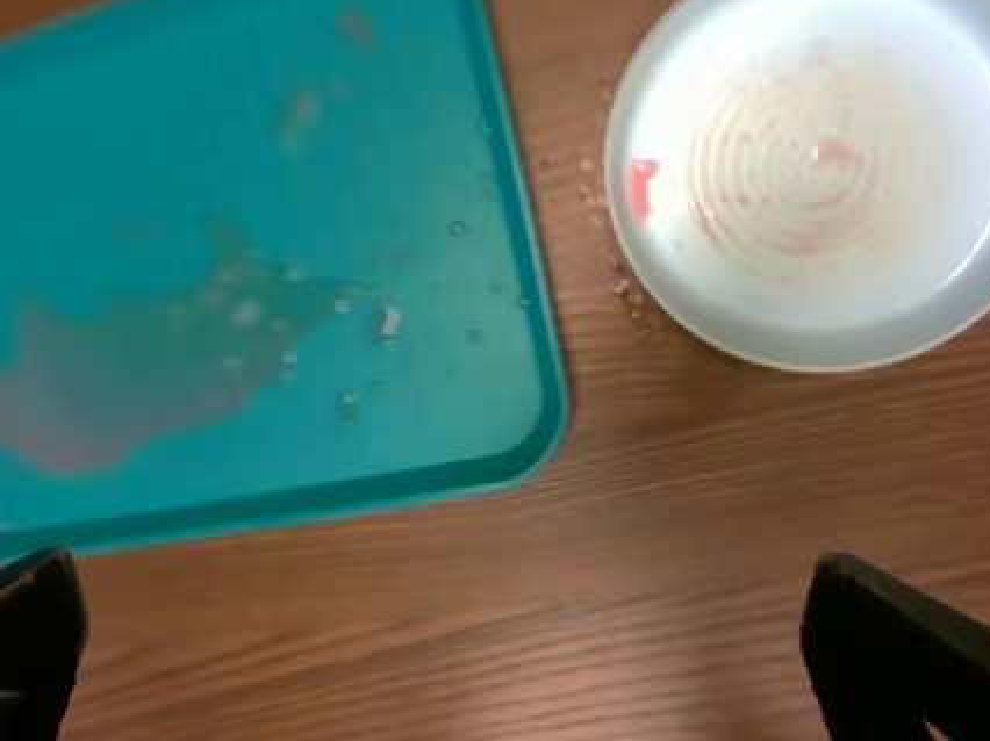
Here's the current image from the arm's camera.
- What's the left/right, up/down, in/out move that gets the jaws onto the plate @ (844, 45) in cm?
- Right by 18.3 cm, up by 4.3 cm and forward by 29.3 cm.
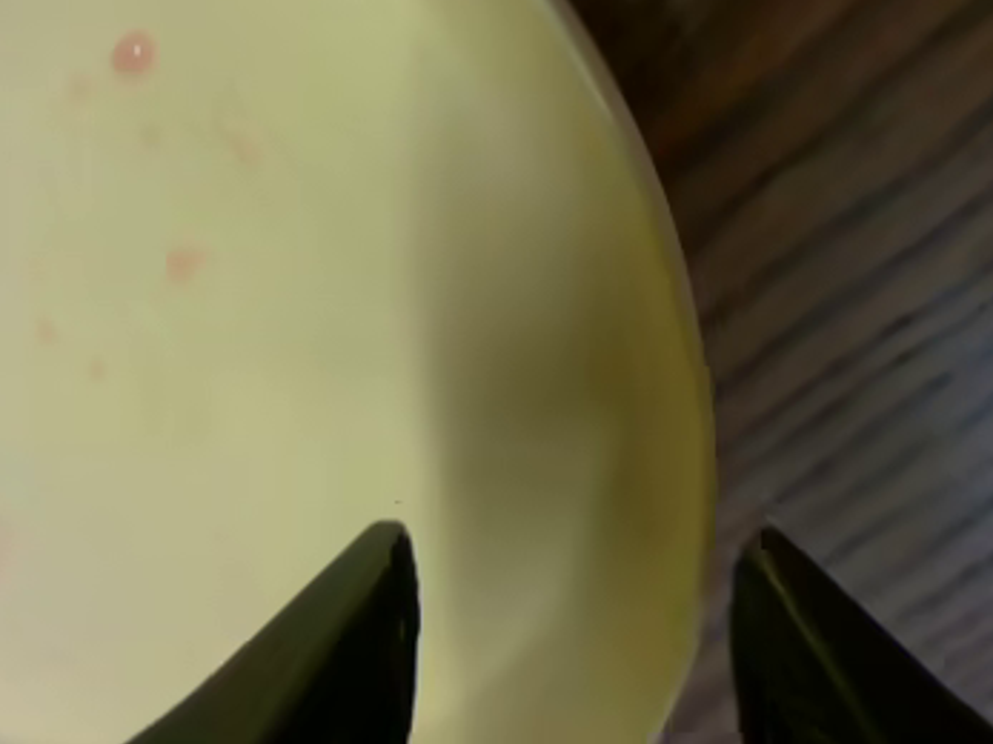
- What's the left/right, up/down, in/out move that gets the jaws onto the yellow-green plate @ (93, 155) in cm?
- Left by 6.2 cm, up by 3.1 cm and forward by 4.1 cm.
